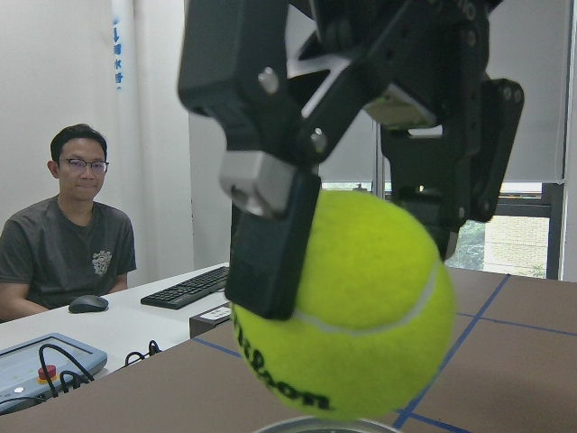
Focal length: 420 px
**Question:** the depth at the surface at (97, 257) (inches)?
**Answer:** 60.8 in

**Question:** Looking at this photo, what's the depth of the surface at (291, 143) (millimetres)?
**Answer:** 155 mm

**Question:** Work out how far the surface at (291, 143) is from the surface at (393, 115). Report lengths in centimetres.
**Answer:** 9.1 cm

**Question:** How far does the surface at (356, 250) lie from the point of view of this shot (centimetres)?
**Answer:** 17.0 cm

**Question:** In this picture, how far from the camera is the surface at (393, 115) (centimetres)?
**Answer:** 22.3 cm

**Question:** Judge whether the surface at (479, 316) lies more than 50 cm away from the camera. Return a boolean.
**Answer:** True

